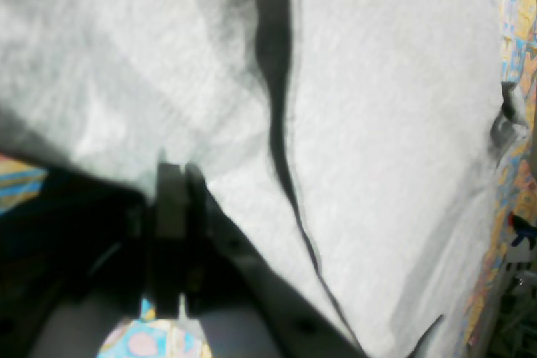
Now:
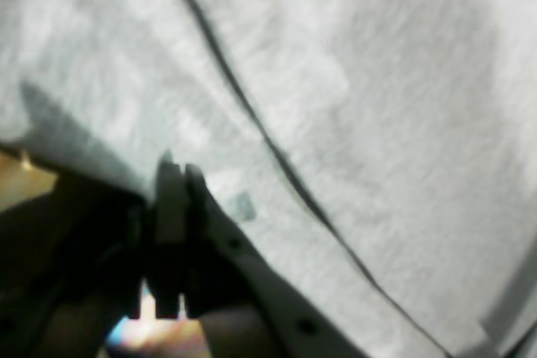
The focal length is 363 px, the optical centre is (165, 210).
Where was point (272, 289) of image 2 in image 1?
on the gripper
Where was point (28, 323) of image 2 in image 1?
on the gripper
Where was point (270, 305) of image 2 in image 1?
on the gripper
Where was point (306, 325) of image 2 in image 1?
on the gripper
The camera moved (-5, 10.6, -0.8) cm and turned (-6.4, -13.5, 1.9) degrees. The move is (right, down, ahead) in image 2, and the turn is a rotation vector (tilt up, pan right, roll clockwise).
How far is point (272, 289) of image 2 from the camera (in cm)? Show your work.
Match in image 1: it moves with the camera, so can't triangulate
Depth by eye ≈ 7.2 cm
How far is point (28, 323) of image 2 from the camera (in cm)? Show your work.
Match in image 1: it moves with the camera, so can't triangulate
Depth by eye ≈ 6.3 cm
